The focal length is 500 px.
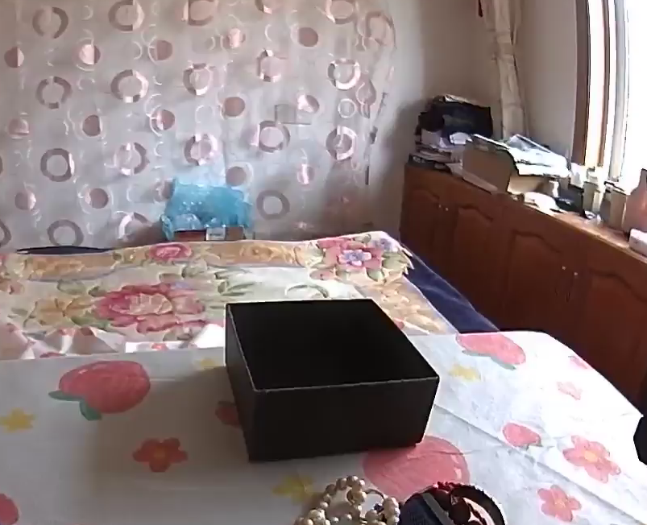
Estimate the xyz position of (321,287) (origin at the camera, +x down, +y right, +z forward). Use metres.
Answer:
(0.066, -0.007, 1.342)

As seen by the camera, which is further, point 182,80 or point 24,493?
point 182,80

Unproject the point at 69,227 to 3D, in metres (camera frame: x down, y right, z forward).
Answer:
(-0.187, -1.087, 1.967)

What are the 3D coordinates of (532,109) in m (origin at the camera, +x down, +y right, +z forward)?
(-0.741, 1.004, 2.122)

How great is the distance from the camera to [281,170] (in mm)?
2243

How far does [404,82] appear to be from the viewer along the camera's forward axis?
7.616 ft

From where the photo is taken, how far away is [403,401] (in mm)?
316

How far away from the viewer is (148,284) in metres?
1.257

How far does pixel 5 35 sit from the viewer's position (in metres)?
1.615

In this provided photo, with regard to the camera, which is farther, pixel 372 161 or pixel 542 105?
pixel 372 161

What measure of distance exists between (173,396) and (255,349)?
3.11 inches

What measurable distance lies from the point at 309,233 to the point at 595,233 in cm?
131.5

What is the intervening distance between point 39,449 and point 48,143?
6.322 ft

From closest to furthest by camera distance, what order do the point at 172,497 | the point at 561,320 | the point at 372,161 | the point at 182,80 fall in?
the point at 172,497 → the point at 561,320 → the point at 182,80 → the point at 372,161

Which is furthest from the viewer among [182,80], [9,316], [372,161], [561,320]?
[372,161]

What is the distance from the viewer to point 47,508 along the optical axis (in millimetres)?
230

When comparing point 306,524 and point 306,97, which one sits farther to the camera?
point 306,97

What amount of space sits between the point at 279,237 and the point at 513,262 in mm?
1060

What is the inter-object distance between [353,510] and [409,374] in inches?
4.73

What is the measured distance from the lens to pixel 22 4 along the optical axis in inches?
63.12

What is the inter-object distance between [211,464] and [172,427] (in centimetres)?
4.8

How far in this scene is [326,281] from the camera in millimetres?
1385

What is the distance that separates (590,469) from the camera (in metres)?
0.327
